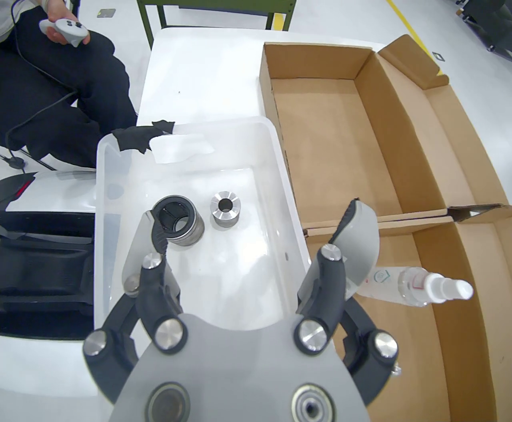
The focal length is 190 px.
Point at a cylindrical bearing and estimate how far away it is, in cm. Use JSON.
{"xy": [225, 206], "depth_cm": 24.4}
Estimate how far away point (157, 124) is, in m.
0.205
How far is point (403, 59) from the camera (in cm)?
33.7
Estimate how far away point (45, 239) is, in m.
0.574
